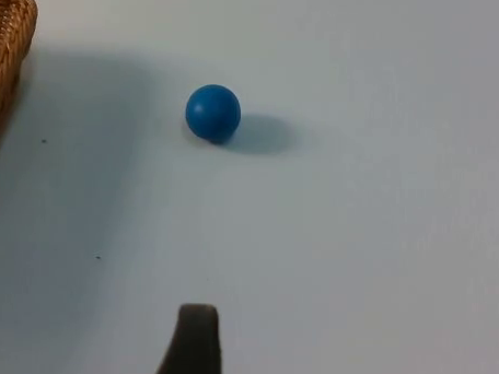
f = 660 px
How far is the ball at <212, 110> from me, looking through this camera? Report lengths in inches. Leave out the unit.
19.5
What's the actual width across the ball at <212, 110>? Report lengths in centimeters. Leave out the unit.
4.2
